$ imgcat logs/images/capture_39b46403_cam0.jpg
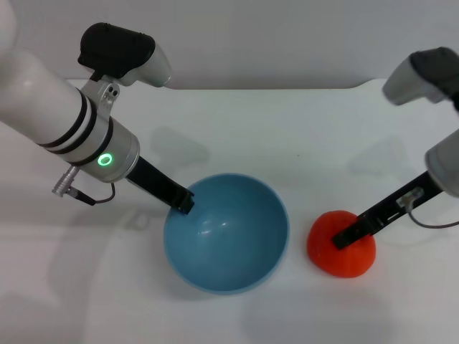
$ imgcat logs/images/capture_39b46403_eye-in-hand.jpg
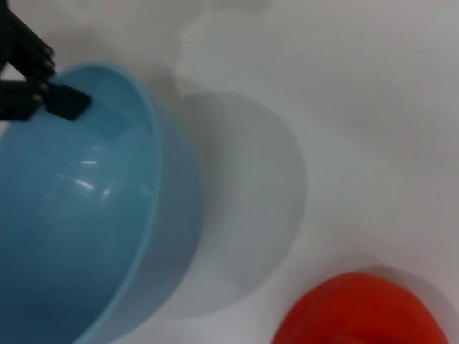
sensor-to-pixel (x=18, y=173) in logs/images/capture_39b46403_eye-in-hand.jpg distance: 28.3 cm
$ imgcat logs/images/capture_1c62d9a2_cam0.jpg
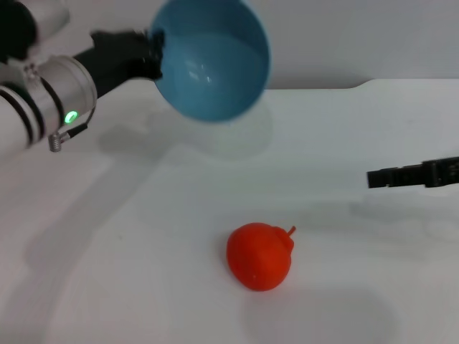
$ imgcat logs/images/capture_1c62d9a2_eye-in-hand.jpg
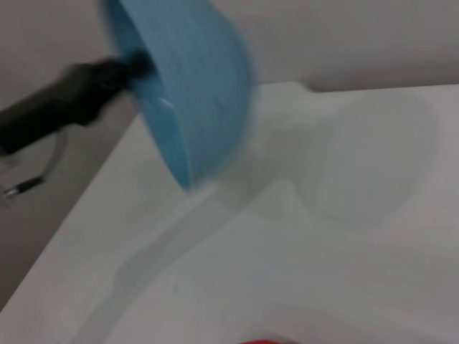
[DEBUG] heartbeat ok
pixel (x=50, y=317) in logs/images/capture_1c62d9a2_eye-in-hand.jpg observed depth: 63.0 cm
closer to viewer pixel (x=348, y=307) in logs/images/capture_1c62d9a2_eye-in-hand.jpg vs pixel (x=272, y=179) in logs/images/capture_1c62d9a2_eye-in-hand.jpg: pixel (x=348, y=307) in logs/images/capture_1c62d9a2_eye-in-hand.jpg
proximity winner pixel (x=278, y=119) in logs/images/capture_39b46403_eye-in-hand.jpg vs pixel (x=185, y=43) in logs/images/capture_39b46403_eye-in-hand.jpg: pixel (x=278, y=119) in logs/images/capture_39b46403_eye-in-hand.jpg
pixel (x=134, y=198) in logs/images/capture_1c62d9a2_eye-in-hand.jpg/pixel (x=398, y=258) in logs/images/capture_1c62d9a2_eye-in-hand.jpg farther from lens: pixel (x=134, y=198) in logs/images/capture_1c62d9a2_eye-in-hand.jpg
